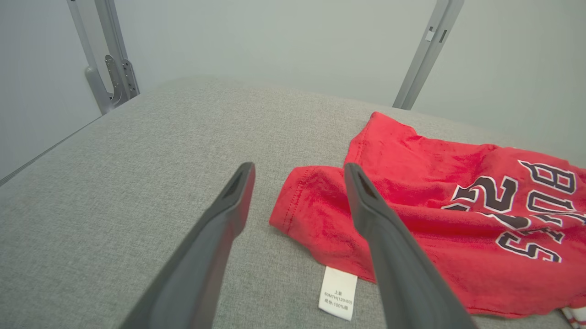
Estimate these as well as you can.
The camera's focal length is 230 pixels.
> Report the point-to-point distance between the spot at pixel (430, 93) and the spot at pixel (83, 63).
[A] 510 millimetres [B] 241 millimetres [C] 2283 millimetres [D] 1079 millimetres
[D] 1079 millimetres
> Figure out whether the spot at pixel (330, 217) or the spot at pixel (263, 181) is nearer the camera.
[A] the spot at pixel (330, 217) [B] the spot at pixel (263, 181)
[A] the spot at pixel (330, 217)
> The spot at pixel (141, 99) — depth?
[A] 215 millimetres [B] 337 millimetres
[B] 337 millimetres
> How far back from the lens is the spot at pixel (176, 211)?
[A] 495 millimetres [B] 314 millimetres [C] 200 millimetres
[C] 200 millimetres
